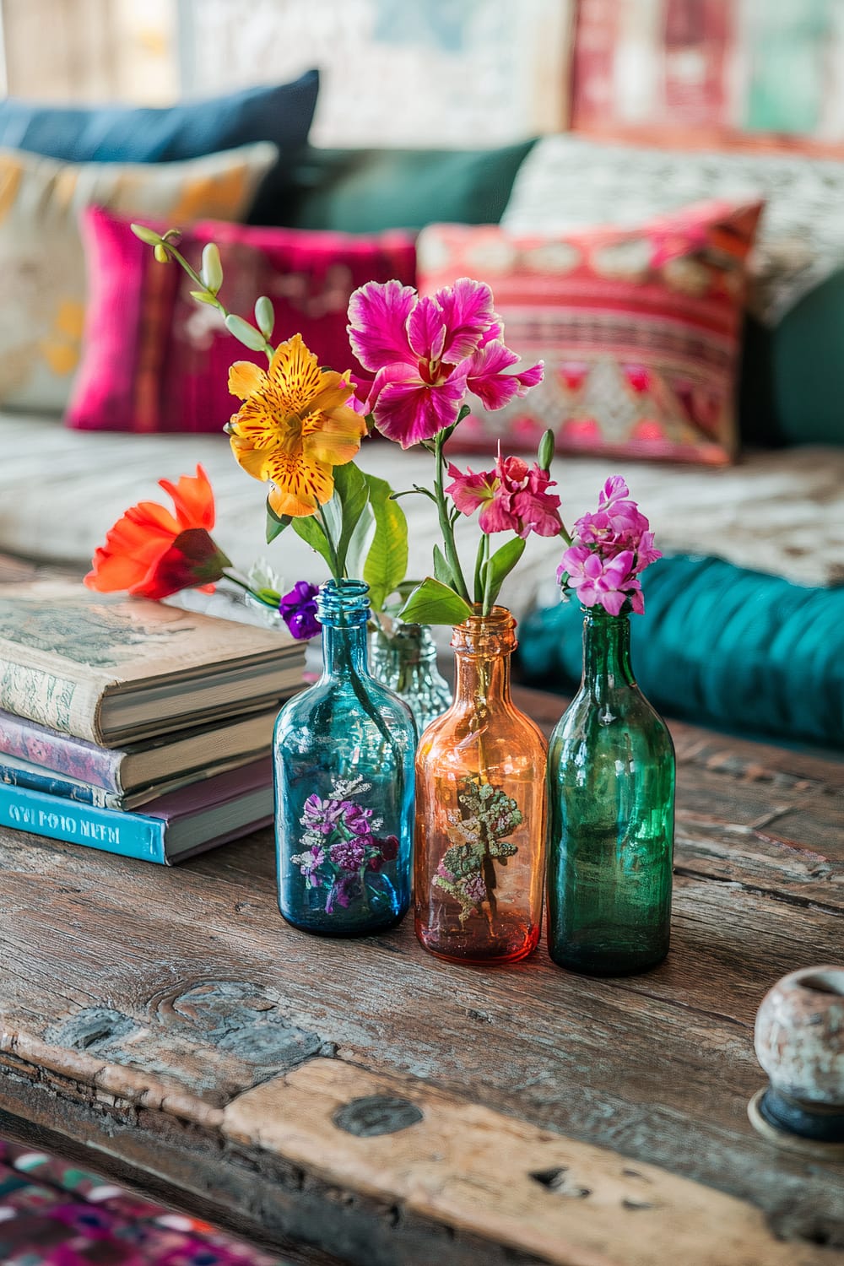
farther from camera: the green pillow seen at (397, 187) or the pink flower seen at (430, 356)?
green pillow
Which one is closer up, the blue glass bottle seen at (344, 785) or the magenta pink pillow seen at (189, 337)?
blue glass bottle
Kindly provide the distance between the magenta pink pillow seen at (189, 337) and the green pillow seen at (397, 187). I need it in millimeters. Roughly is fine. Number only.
431
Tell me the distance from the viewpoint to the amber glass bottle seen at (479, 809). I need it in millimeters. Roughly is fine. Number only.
1089
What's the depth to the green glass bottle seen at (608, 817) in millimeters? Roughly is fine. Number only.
1075
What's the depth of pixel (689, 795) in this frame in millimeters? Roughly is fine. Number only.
1361
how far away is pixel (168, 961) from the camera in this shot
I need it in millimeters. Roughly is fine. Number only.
1118
